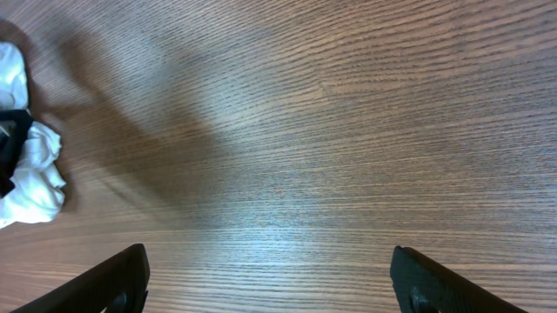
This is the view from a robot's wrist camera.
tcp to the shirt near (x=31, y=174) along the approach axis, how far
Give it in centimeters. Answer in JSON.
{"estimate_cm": 16.9}

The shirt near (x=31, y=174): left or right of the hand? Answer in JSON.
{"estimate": "left"}

